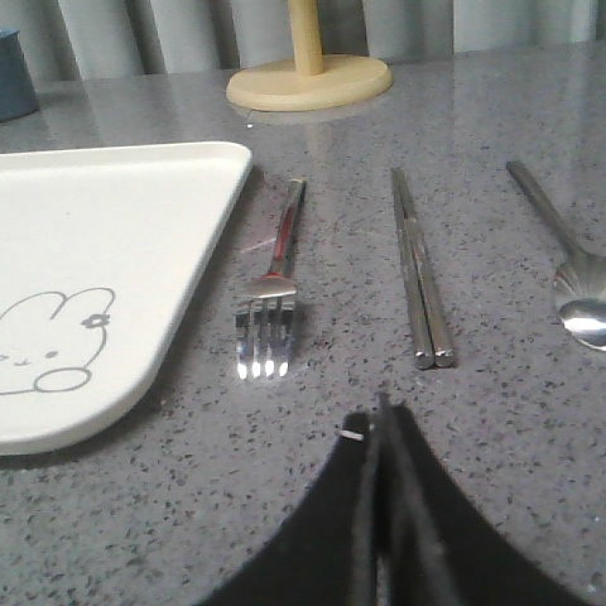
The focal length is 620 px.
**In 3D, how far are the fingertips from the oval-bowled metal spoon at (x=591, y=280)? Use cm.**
Roughly 17.1 cm

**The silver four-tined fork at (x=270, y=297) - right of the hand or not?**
No

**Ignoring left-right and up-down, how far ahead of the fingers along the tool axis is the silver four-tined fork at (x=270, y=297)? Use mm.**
Roughly 133 mm

